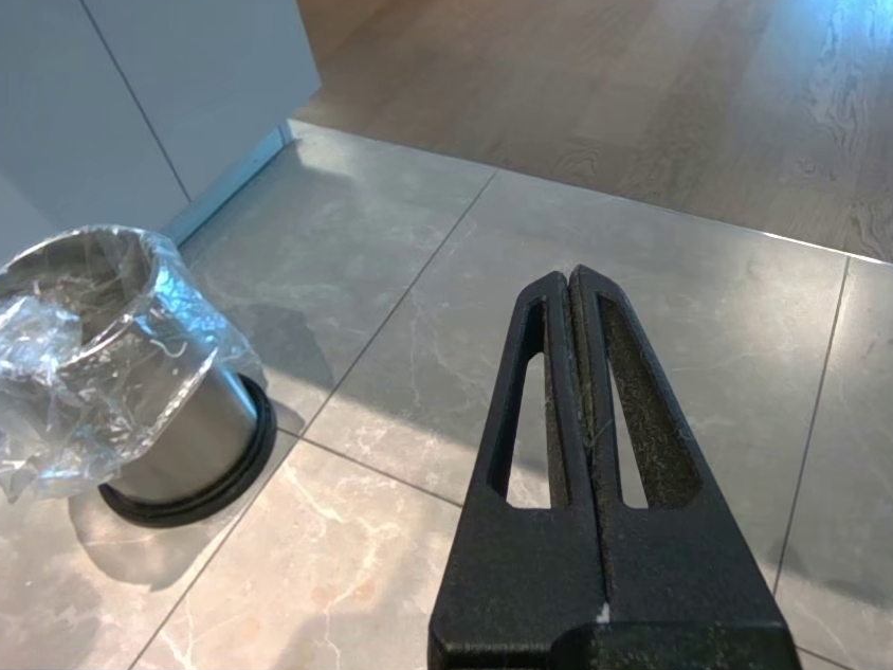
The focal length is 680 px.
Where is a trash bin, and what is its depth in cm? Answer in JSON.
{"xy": [124, 405], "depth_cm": 64.0}
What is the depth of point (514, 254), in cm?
105.6
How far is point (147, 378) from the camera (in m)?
0.65
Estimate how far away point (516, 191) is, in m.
1.15
